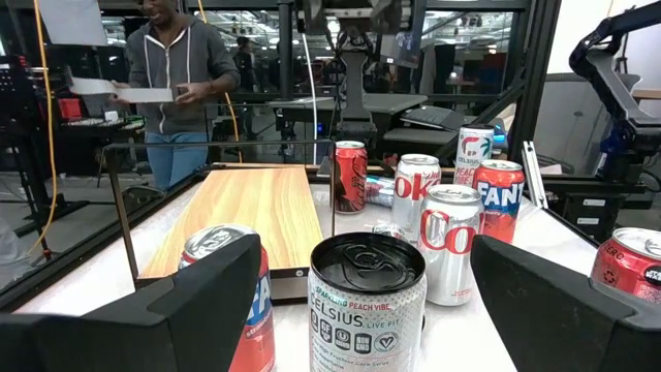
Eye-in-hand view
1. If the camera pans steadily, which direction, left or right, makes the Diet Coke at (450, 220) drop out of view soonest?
left
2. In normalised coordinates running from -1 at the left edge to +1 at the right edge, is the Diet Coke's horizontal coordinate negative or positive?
positive
